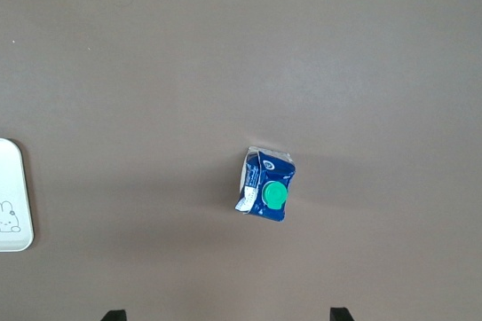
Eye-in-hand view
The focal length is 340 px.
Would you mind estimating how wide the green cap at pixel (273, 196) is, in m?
About 0.032 m, judging by the image.
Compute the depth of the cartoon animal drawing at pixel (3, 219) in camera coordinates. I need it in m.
The camera is 0.663 m from the cartoon animal drawing at pixel (3, 219).
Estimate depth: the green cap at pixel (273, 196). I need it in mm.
Around 441 mm.
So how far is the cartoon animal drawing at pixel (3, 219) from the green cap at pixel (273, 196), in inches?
Looks like 22.0 in.
